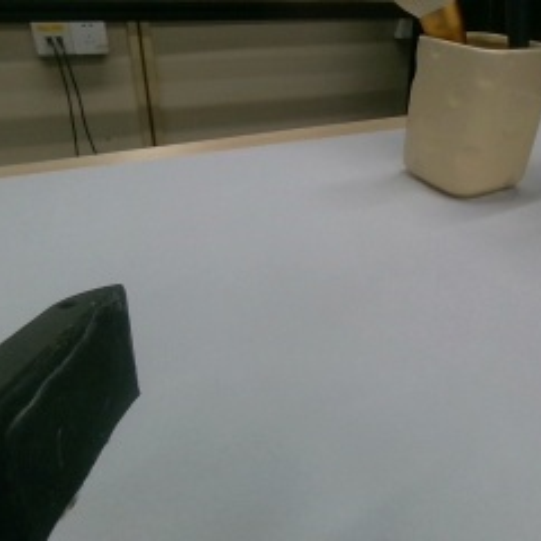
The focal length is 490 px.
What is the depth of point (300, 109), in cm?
171.3
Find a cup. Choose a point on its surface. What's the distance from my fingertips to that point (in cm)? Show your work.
Where the fingertips would meet: pixel (355, 303), depth ~ 11.4 cm
Cup: pixel (476, 111), depth ~ 34.0 cm
Ahead = object depth - fingertip depth = 34.0 - 11.4 = 22.6 cm
Right of the fingertips ~ 10.4 cm
Down from the fingertips ~ -11.9 cm
Distance = sqrt(ahead**2 + right**2 + down**2) = sqrt(22.6**2 + 10.4**2 + (-11.9)**2) = 27.6 cm
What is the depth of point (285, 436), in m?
0.188
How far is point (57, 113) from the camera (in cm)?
131.5
